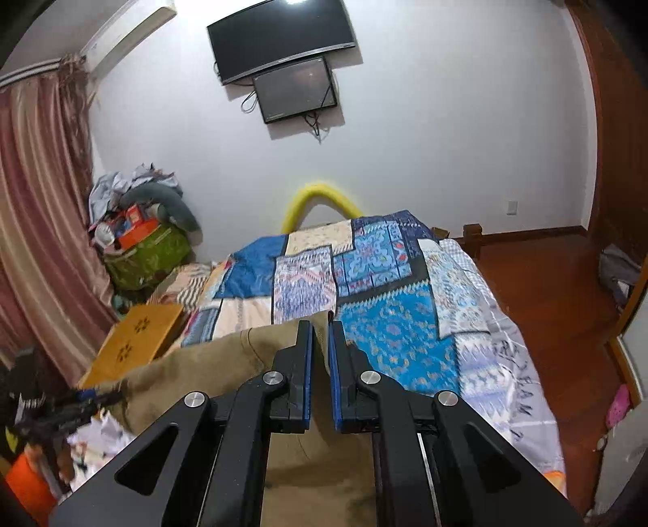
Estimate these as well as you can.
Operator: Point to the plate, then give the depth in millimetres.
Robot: not in this picture
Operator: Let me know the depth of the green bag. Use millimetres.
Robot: 1305 mm
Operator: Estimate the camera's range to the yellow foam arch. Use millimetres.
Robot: 1370 mm
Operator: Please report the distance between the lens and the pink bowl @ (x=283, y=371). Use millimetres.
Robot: no pink bowl visible
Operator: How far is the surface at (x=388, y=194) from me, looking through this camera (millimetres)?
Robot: 1354 mm
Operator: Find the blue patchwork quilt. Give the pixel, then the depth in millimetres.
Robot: (x=389, y=316), 508 mm
